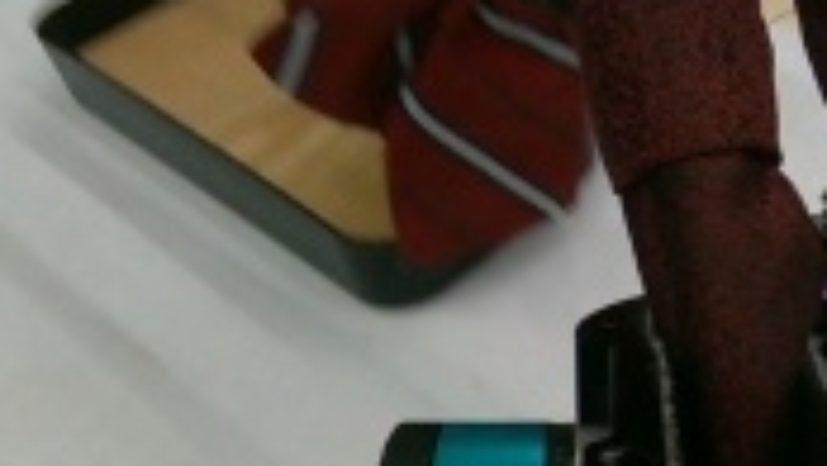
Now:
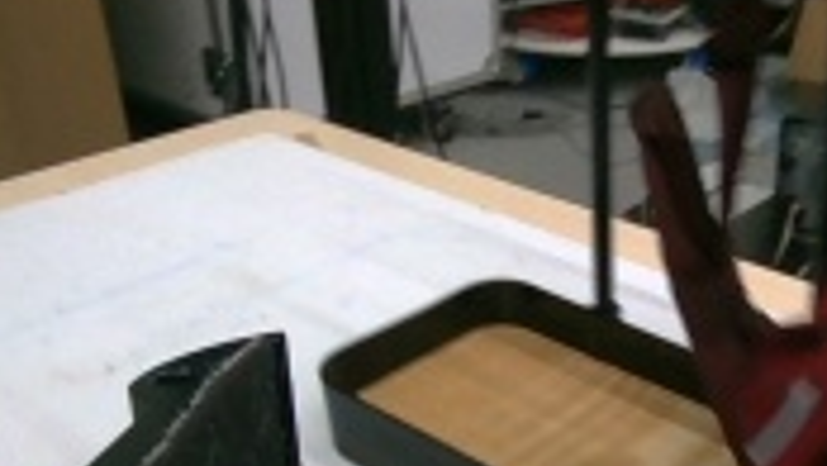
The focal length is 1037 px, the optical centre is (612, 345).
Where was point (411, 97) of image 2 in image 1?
out of view
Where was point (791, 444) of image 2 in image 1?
[306, 69]
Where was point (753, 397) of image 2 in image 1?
[283, 25]
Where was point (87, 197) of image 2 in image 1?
out of view
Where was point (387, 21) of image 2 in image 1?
out of view
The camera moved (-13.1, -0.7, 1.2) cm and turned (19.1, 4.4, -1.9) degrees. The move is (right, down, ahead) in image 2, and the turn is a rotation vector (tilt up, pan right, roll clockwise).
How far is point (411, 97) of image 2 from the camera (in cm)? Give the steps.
Same point in image 1: out of view, so can't triangulate
Estimated depth ≈ 241.2 cm
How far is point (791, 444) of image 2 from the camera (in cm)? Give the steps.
Same point in image 1: (306, 69)
Lens distortion: small
With the camera's turn undone = (306, 69) rotated by (-19.1, -4.4, 1.9) degrees = (232, 408)
Disparity in x = 232 − 791 = -559 px
Pixels from centre = 232 − 612 = -380 px
Depth = (focal length × move right − pixels from centre × move ahead) ÷ disparity = (1037 × (-13.1) − (-380) × 1.2) ÷ (-559) = (-13584.7 − (-456)) ÷ (-559) = -13128.7 ÷ (-559) = 23.5 cm
